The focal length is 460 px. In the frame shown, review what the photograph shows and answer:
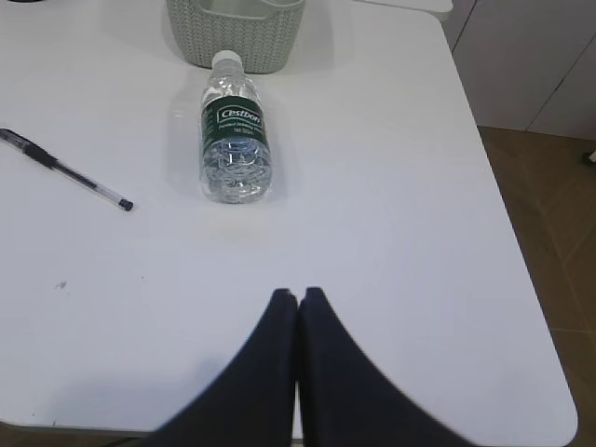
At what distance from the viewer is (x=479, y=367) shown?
356 mm

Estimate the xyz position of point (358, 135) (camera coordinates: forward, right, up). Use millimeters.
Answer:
(499, 63, 77)

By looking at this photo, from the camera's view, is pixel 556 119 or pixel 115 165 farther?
pixel 556 119

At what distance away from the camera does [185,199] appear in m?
0.411

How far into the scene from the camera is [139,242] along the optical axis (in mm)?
377

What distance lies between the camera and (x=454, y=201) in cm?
45.9

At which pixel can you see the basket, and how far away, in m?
(237,32), 0.482 m

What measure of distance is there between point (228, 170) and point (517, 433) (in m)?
0.292

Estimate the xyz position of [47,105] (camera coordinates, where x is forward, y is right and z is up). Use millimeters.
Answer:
(456, -250, 99)

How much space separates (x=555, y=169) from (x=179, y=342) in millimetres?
1663

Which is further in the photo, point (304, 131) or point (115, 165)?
point (304, 131)

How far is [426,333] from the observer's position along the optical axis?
36.7 centimetres

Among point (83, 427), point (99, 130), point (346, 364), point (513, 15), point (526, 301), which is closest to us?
point (346, 364)

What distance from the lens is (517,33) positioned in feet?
4.474

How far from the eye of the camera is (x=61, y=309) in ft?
1.097

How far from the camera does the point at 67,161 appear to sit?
417 mm

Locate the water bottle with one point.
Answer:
(235, 140)

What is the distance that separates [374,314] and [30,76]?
0.419 m

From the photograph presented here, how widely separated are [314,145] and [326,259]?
138 millimetres
